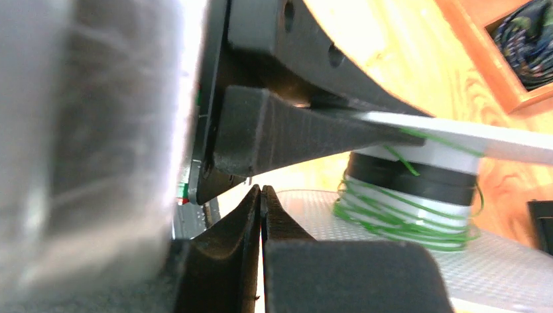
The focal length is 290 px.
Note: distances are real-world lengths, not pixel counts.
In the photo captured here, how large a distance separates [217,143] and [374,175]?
0.120 metres

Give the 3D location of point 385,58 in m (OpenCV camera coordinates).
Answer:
(0.144, -0.130, 0.376)

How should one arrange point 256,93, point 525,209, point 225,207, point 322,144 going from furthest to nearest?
1. point 225,207
2. point 525,209
3. point 322,144
4. point 256,93

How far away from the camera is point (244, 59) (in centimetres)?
7.2

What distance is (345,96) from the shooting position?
0.101 metres

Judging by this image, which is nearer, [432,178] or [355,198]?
[432,178]

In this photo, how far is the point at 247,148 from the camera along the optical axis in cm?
6.6

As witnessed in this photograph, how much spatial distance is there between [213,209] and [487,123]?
1.263ft

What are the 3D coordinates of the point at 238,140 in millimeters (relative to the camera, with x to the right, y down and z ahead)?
(-9, -4, 67)

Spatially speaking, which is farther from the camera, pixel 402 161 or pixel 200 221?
pixel 200 221

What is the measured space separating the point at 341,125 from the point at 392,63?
31.5cm

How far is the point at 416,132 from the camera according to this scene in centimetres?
12.7

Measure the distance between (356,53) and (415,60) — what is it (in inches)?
3.00

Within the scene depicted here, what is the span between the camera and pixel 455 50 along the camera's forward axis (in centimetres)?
34.3

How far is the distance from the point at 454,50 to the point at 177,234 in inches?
18.76

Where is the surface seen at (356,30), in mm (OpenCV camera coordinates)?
(112, -176, 397)

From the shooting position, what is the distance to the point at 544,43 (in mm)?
261

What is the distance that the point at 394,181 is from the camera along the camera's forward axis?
159 millimetres

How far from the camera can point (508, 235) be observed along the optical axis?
300 mm

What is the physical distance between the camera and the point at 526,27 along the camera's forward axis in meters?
0.264

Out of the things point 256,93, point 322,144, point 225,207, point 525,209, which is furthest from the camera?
point 225,207

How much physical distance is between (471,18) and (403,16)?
0.093 meters

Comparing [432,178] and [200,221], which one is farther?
[200,221]
